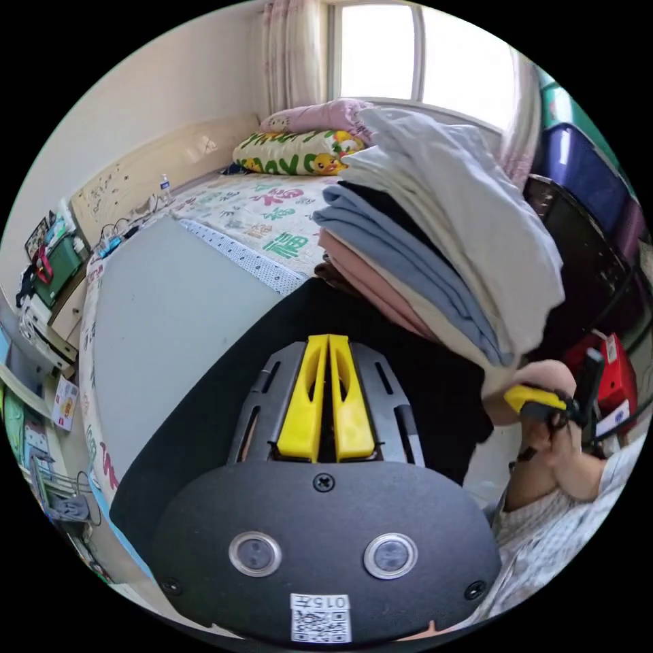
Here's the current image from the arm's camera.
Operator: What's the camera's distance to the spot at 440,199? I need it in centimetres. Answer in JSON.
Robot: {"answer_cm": 16.1}
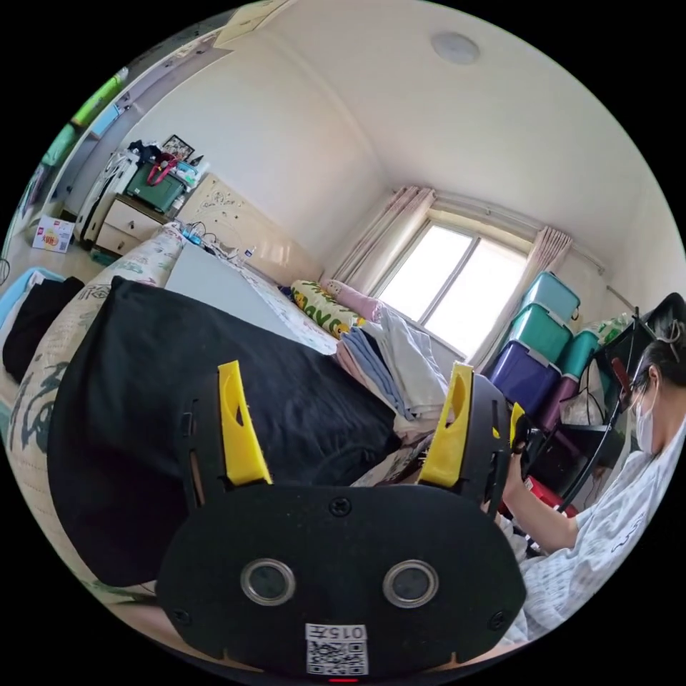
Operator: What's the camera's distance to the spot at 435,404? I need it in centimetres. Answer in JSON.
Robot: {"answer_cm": 53.0}
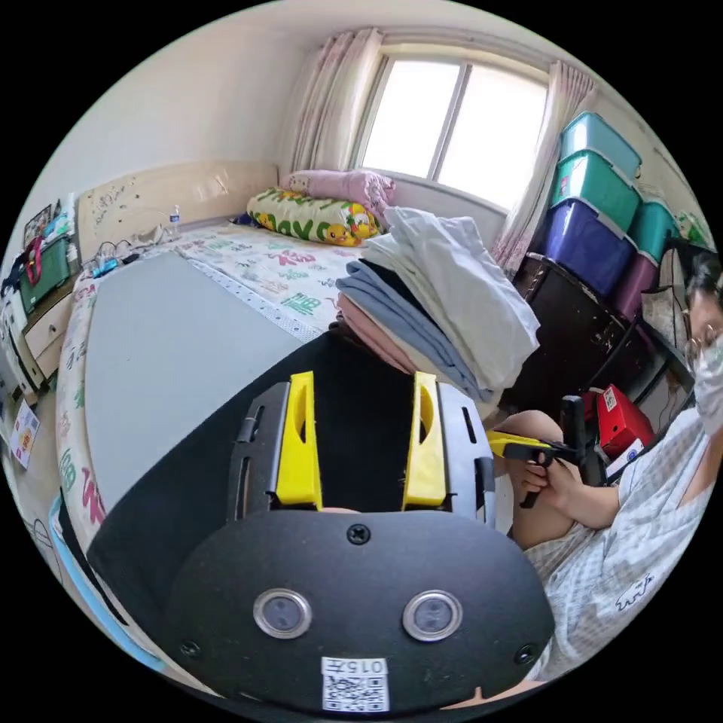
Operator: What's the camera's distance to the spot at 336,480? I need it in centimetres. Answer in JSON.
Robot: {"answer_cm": 22.5}
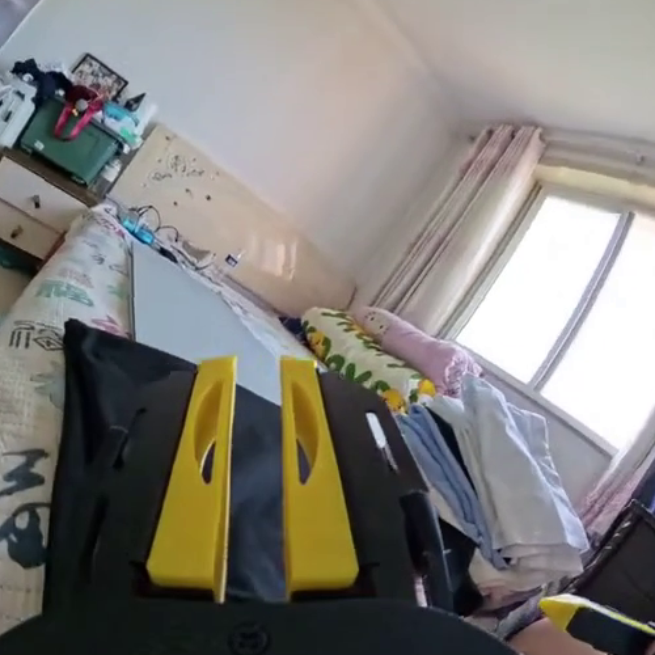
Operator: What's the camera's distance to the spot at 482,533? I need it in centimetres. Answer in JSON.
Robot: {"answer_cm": 54.0}
